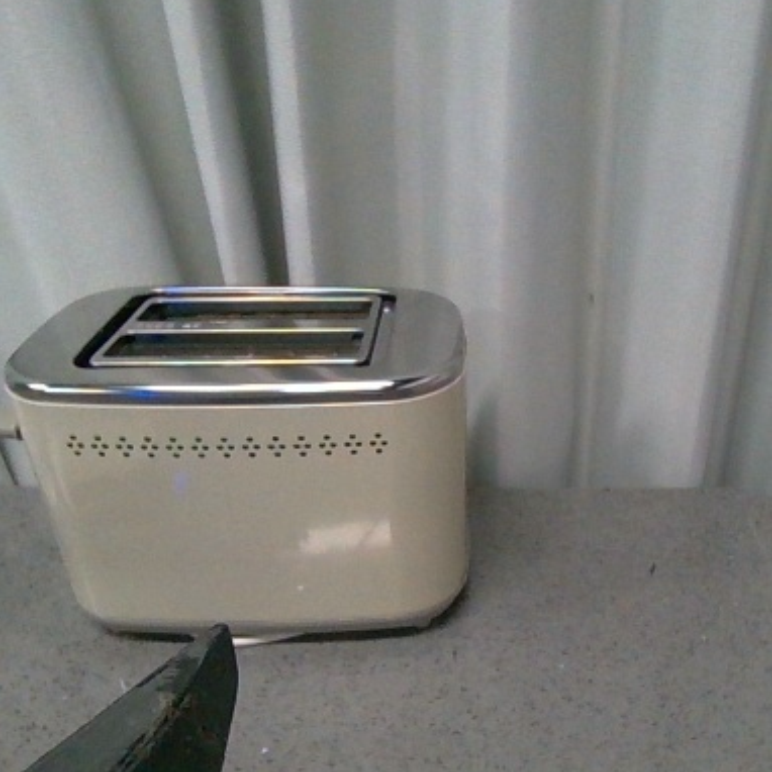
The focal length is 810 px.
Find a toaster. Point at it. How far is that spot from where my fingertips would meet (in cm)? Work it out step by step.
Where the fingertips would meet: pixel (547, 647), depth ≈ 10.0 cm
Toaster: pixel (249, 490), depth ≈ 43.8 cm
Forward = object depth − fingertip depth = 43.8 − 10.0 = 33.8 cm
Right of the fingertips ≈ -13.6 cm
Down from the fingertips ≈ -1.0 cm
Distance = √(forward² + right² + down²) = √(33.8² + (-13.6)² + (-1.0)²) = 36.4 cm
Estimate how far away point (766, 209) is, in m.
0.600
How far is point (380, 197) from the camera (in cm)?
61.4
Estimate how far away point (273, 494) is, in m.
0.440
